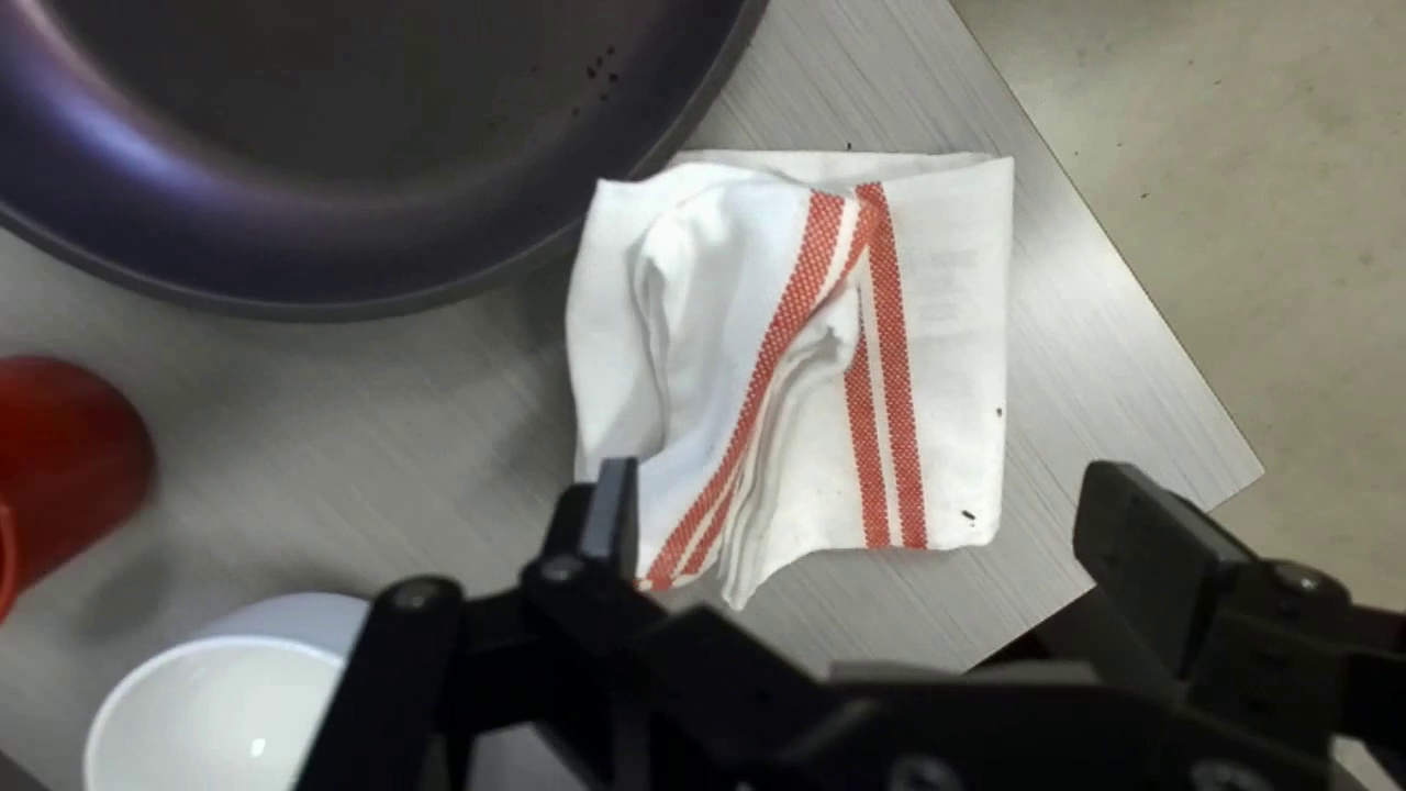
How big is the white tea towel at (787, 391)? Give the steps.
Actual size ≈ 16.2 cm
Endpoints: (786, 564), (790, 153)
Size in pixels = √((790 − 786)² + (564 − 153)²) = 411 px
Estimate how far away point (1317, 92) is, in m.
1.205
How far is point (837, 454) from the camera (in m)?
0.327
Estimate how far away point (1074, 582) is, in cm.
34.6
